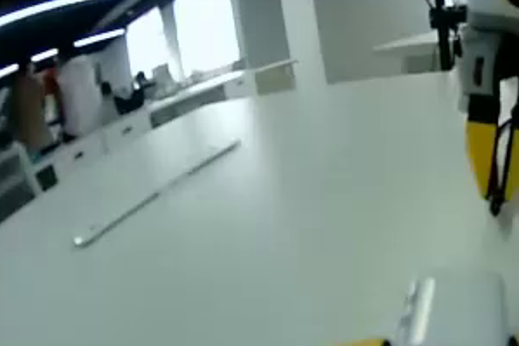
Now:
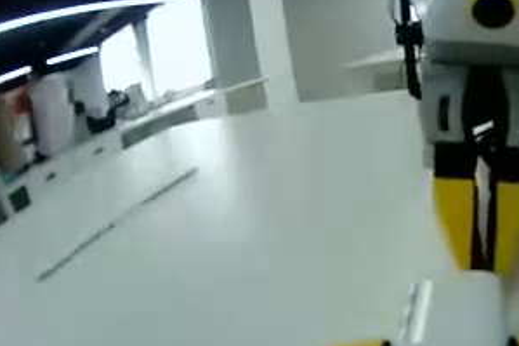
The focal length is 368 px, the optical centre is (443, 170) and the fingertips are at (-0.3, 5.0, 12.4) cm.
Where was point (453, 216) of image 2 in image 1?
[482, 166]
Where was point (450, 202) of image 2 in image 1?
[481, 150]
